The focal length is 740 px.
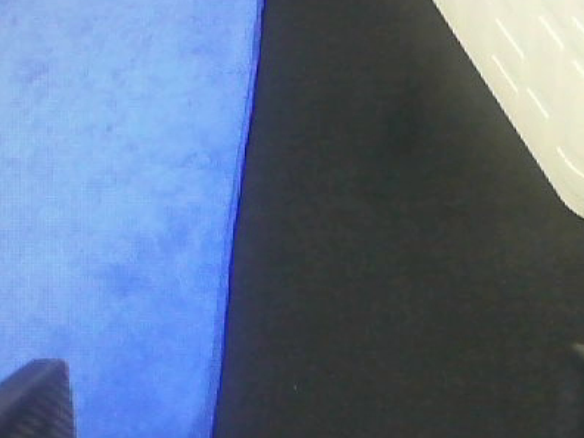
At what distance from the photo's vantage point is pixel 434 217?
1.482 feet

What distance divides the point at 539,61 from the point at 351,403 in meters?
0.212

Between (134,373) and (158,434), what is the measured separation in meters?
0.040

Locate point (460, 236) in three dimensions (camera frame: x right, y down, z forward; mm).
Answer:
(101, 11, 440)

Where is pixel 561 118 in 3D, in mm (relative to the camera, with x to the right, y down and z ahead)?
(147, -55, 402)

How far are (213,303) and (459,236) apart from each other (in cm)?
15.2

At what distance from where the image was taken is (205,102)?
0.543 m

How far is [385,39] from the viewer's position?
0.561 metres

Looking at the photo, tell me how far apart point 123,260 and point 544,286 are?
25.3 centimetres

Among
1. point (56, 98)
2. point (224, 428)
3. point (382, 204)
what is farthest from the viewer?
point (56, 98)

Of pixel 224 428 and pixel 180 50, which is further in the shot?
pixel 180 50

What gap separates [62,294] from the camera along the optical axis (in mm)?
454

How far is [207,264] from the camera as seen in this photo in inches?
17.86

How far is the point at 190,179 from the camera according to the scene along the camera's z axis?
0.499 metres

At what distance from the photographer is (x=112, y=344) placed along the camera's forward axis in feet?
1.403

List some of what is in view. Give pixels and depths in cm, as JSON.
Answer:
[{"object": "towel", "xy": [56, 182], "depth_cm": 51.2}]

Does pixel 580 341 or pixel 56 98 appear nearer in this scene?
pixel 580 341

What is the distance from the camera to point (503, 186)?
45.9cm
